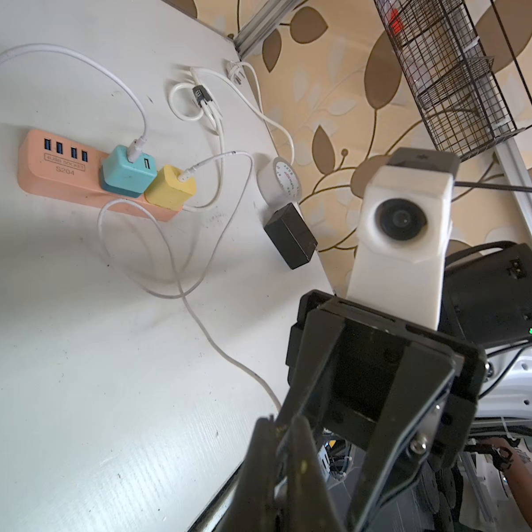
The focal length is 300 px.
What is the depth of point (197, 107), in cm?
52.2
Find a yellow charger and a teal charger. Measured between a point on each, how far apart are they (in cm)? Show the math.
Yellow charger: pixel (169, 191), depth ≈ 33.5 cm
Teal charger: pixel (128, 178), depth ≈ 30.0 cm
Gap across the image ≈ 2.9 cm
Depth gap = 33.5 - 30.0 = 3.5 cm
Straight-line distance = sqrt(gap across the image^2 + depth gap^2) = sqrt(2.9^2 + 3.5^2) = 4.5 cm
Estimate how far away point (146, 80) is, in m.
0.45
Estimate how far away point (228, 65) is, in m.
0.65
